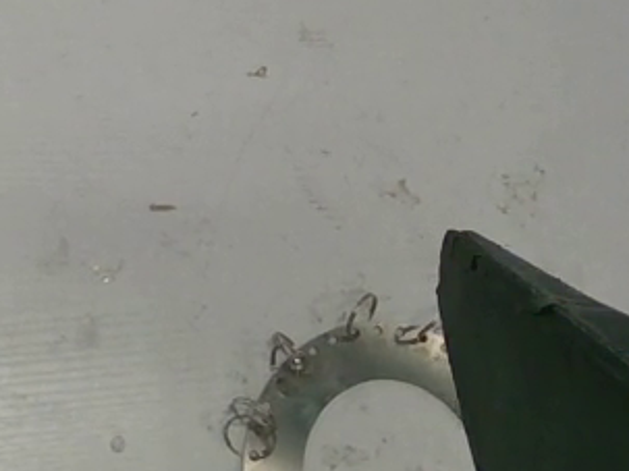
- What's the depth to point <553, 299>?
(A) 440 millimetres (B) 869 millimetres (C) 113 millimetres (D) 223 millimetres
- C
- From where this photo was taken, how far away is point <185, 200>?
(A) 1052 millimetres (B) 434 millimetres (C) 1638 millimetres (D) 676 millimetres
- B
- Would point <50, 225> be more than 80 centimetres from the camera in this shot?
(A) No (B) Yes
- A
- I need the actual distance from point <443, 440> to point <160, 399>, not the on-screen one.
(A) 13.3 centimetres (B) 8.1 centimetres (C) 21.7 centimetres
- A
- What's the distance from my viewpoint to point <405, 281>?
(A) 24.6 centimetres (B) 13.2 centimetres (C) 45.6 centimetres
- C
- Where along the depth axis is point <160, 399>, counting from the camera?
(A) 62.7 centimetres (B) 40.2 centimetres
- B
